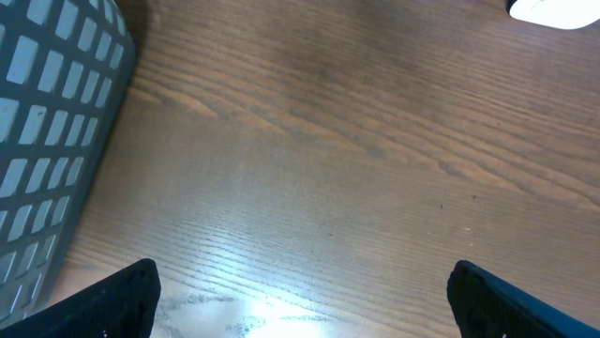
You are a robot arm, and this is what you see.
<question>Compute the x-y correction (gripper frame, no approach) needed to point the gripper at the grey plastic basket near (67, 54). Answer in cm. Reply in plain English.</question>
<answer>To line the gripper up with the grey plastic basket near (67, 54) in its own frame, it should move 15.8 cm to the left and 5.2 cm up.</answer>
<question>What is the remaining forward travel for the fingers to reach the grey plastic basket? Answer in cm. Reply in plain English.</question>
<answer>To be level with the grey plastic basket, the gripper must still advance 14.6 cm.</answer>
